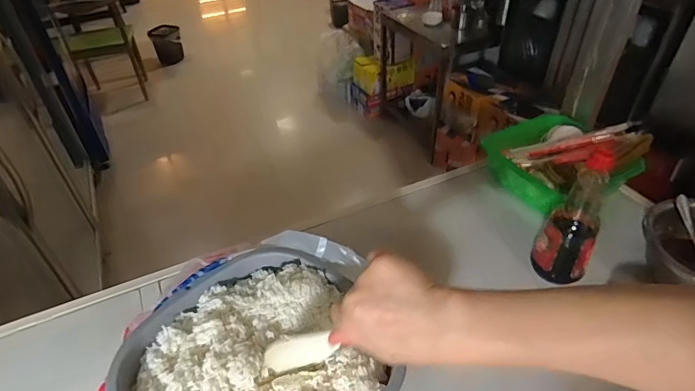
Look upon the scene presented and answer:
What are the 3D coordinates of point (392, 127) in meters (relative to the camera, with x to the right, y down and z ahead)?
(0.260, -0.395, 2.522)

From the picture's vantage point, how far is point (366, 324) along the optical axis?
1.078 feet

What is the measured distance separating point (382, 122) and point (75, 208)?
1598mm

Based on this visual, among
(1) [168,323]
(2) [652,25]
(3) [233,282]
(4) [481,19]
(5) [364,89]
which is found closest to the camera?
(1) [168,323]

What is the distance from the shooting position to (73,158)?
6.798 feet

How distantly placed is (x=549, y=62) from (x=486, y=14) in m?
0.392

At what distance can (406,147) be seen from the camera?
8.078 feet

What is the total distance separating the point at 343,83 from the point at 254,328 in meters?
2.385

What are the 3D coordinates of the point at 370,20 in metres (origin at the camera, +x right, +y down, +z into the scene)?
(0.133, -1.002, 2.506)

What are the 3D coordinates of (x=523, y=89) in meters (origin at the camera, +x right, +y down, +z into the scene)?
(0.784, -0.471, 1.943)

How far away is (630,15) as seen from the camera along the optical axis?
70.3 cm

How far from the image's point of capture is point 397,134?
2498 mm

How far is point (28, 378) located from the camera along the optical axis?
547 millimetres

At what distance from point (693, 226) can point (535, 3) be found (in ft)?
4.742

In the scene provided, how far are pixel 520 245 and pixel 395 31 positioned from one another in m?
1.812

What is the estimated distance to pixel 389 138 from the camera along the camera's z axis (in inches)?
98.72

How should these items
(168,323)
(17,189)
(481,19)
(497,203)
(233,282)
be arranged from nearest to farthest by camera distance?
(168,323), (233,282), (497,203), (17,189), (481,19)

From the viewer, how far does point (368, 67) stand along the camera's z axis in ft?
8.338

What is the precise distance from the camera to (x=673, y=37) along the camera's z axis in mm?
1399

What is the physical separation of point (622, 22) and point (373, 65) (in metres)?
1.904

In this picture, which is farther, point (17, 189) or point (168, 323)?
point (17, 189)

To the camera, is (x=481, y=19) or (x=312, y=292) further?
(x=481, y=19)

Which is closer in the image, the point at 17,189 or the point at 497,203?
the point at 497,203
